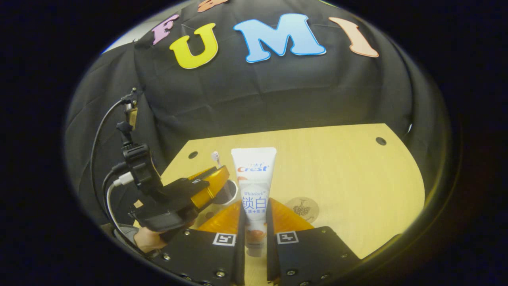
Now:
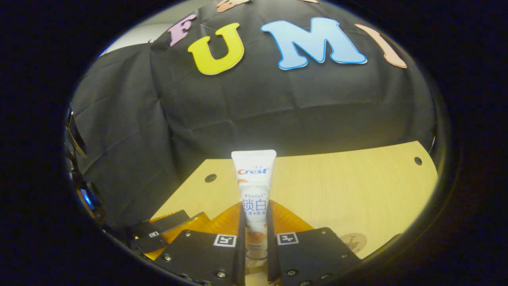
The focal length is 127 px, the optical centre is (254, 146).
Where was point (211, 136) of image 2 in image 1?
[192, 120]
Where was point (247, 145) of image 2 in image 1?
[222, 126]
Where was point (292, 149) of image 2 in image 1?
[257, 127]
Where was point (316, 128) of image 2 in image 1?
[277, 109]
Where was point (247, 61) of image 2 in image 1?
[220, 56]
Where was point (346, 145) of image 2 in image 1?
[305, 123]
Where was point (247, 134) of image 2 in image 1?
[221, 116]
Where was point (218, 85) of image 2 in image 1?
[196, 77]
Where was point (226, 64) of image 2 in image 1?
[203, 60]
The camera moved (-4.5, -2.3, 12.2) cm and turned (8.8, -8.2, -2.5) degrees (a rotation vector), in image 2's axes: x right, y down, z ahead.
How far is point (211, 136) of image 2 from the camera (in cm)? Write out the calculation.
Match in image 1: (192, 120)
Lens distortion: too large to triangulate
Estimated depth: about 68.9 cm
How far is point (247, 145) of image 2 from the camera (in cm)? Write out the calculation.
Match in image 1: (222, 126)
Lens distortion: small
With the camera's turn undone = (222, 126) rotated by (-8.8, 8.2, 2.5) degrees = (242, 145)
Shift in x = 242 - 247 = -5 px, too small to triangulate
Estimated depth: about 64.6 cm
